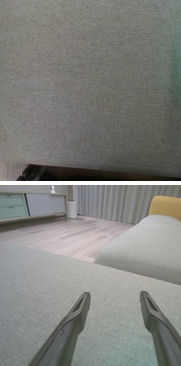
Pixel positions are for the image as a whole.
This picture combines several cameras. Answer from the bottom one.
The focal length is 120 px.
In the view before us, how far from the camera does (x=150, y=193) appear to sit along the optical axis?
2.858m

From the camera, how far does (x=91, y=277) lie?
0.883 ft

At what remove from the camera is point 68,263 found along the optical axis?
0.343 metres

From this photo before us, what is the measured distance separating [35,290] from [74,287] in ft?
0.212

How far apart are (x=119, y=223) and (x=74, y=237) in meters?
1.853

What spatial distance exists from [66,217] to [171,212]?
2353 mm

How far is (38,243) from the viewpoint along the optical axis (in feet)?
5.332

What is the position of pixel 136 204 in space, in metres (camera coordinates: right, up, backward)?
(1.157, 1.797, -3.093)

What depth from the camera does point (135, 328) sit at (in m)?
0.150

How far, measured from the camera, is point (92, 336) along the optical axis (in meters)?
0.145

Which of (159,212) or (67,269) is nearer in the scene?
(67,269)

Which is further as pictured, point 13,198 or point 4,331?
point 13,198

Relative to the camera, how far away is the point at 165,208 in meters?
2.160

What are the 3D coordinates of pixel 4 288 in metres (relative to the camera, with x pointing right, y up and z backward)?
(-0.143, -0.024, -0.232)

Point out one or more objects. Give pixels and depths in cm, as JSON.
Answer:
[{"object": "low cabinet", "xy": [7, 204], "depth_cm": 194.9}]

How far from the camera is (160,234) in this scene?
2.345 ft

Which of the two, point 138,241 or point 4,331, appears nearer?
point 4,331

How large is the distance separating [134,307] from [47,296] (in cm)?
13.9
